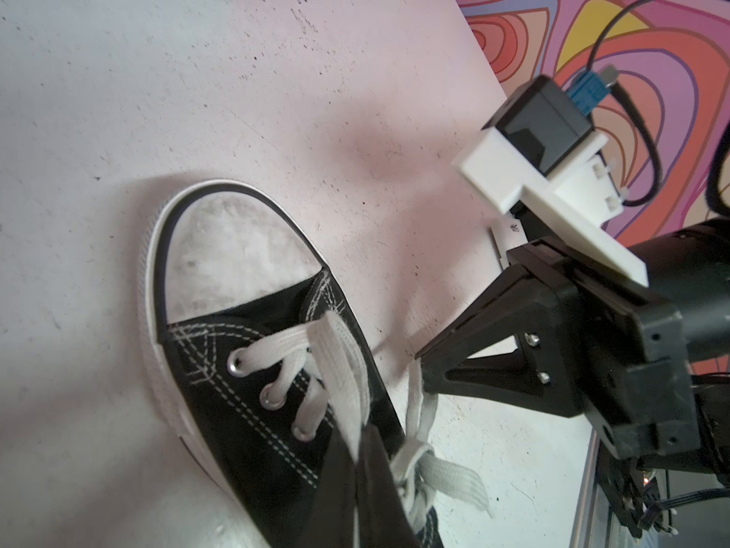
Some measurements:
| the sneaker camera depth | 11.0 cm |
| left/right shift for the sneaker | left 3.1 cm |
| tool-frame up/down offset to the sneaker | up 0.2 cm |
